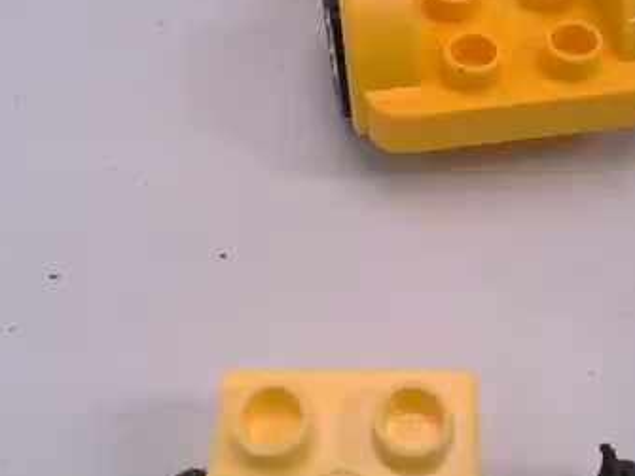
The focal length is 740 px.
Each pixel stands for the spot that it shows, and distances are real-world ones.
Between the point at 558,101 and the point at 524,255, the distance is 2.5cm.
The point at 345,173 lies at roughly 13.2cm from the camera.
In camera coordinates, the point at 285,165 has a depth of 13.4cm.
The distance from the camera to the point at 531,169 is 12.7cm.
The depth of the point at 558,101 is 11.2cm.
